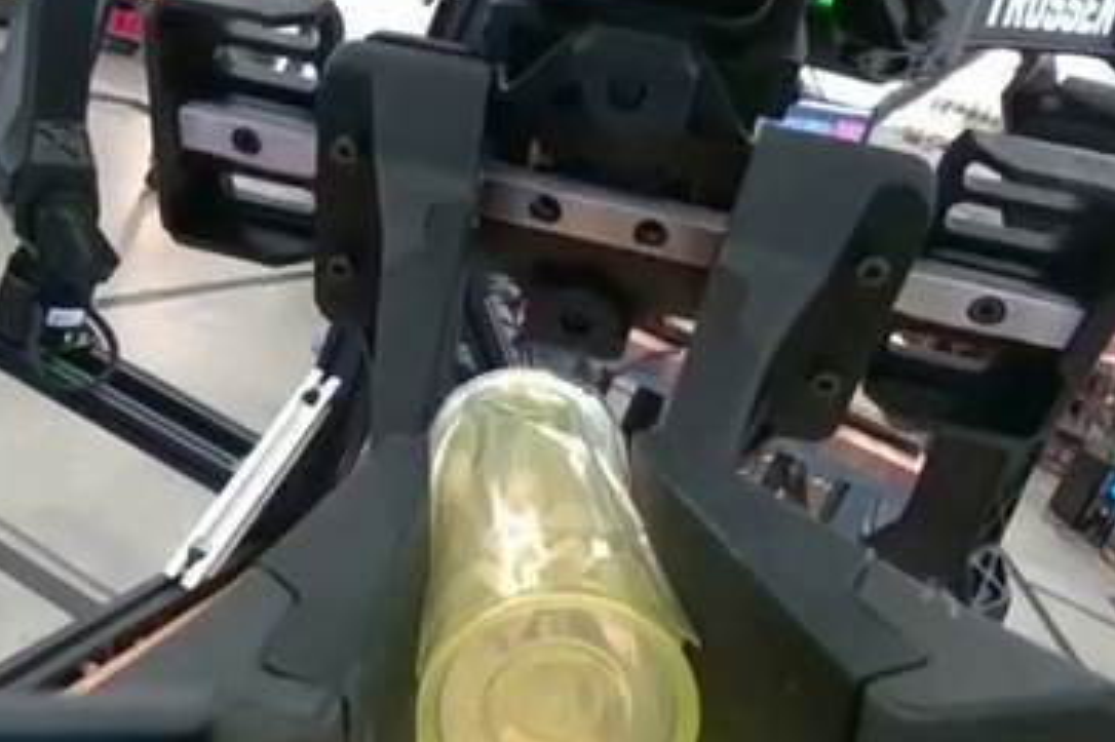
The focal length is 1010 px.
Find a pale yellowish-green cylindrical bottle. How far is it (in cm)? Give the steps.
Pixel: (559, 694)
Edge pixels: (426, 604), (676, 604)
Apparent size = 676 - 426 = 250 px
True size ≈ 2.1 cm
Depth = focal length * true size / apparent size = 1010 * 2.1 / 250 = 8.5 cm
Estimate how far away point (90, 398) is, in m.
0.709
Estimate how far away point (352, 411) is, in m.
0.640
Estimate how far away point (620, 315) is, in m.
0.207
